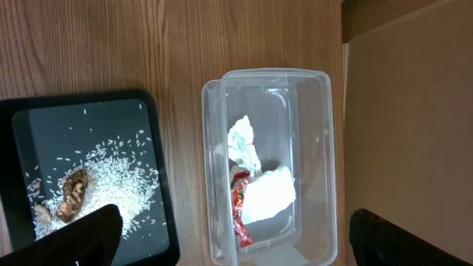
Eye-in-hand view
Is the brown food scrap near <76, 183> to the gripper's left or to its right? left
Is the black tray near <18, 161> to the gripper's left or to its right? left
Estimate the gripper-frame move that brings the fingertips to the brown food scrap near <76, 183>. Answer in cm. 21.7 centimetres to the left, then 12.9 centimetres down, then 18.6 centimetres forward
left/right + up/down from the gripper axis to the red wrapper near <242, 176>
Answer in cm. 0.7 centimetres to the right, then 15.5 centimetres down
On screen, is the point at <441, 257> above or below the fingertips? below
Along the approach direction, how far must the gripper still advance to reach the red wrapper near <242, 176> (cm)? 24.0 centimetres
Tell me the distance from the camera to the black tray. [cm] 30.7 centimetres
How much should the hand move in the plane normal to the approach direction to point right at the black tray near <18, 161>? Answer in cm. 28.3 centimetres to the left, then 9.5 centimetres down
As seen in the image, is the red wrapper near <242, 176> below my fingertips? no
